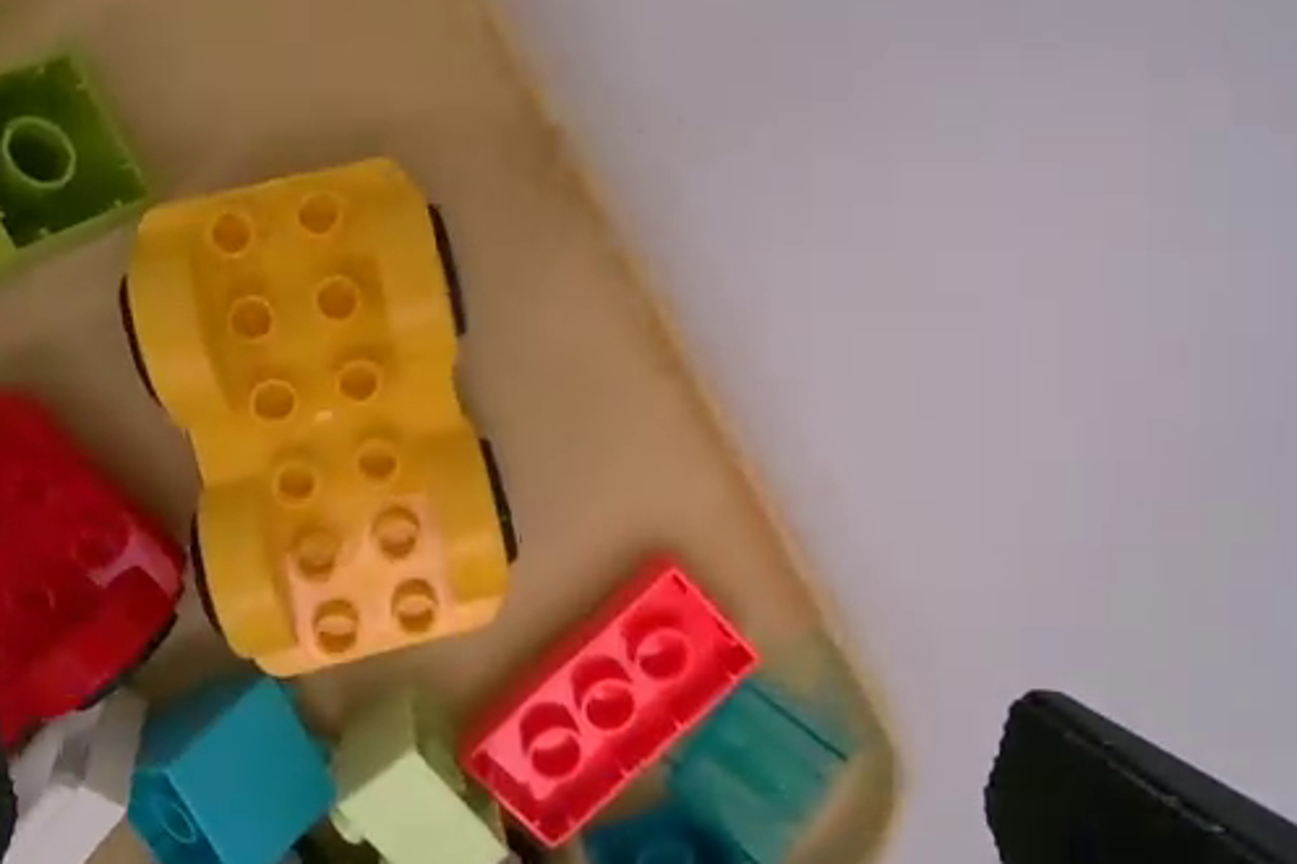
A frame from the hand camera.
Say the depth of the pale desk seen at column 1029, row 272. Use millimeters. 240mm
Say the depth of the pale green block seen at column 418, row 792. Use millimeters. 205mm
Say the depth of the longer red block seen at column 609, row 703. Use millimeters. 228mm
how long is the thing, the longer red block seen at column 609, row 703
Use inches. 2.5in
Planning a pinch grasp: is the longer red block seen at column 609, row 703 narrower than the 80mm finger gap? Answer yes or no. Yes
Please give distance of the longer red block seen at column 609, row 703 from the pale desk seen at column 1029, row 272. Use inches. 5.6in
